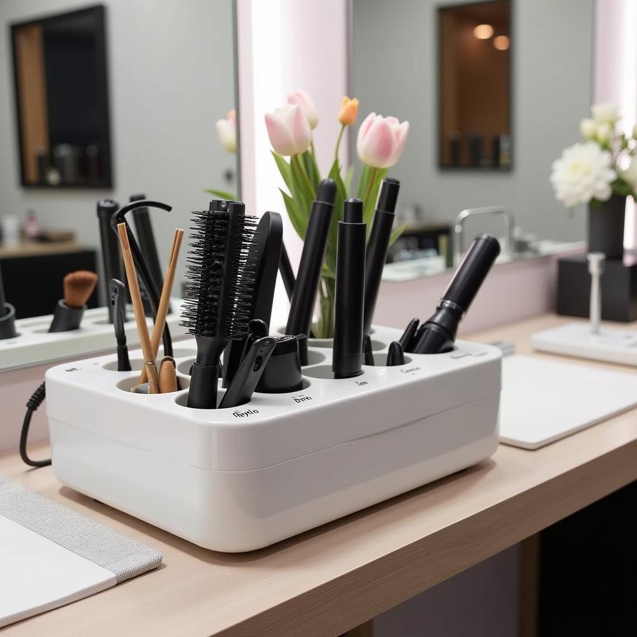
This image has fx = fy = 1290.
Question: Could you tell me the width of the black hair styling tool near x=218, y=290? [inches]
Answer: 2.2

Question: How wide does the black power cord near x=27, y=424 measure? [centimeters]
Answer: 0.6

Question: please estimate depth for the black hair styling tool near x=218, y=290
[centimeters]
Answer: 107.7

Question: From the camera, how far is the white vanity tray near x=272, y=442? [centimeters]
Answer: 106.2

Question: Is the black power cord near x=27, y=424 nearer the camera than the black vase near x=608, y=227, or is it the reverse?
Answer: black power cord

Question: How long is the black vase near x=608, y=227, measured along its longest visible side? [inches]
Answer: 4.0

